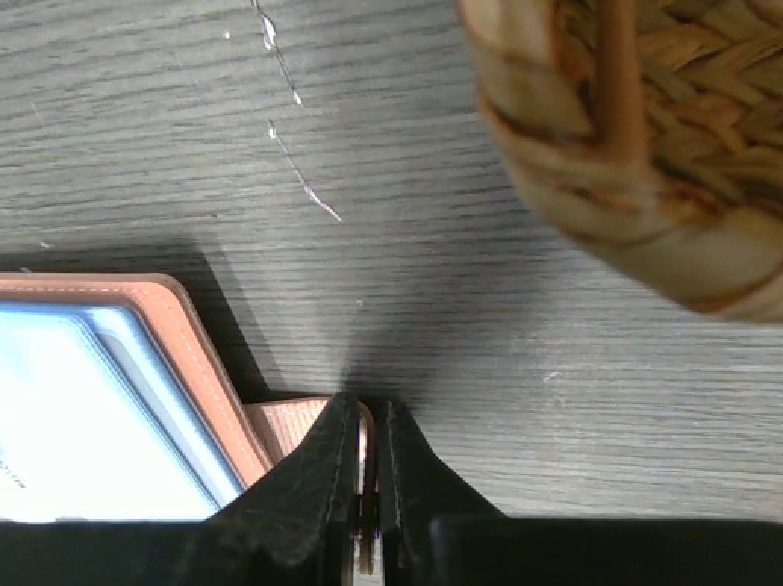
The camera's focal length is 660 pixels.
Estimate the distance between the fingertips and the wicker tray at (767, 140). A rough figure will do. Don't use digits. Four inches.
